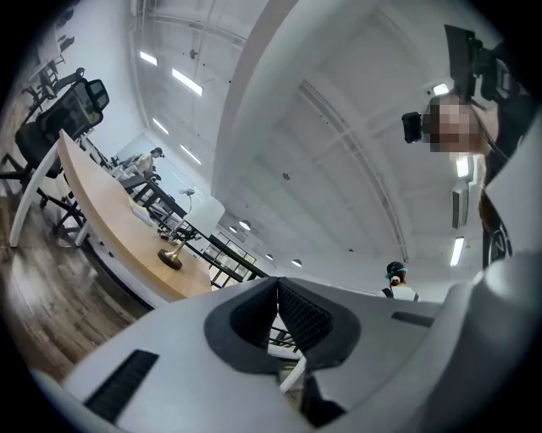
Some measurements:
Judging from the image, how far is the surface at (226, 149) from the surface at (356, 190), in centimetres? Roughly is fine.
286 cm
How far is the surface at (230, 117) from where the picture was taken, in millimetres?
1350 mm
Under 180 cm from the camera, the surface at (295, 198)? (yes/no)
no
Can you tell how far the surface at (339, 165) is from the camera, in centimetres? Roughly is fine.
243 cm
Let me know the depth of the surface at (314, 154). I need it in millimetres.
2591 mm
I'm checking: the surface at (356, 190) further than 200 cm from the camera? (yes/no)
yes
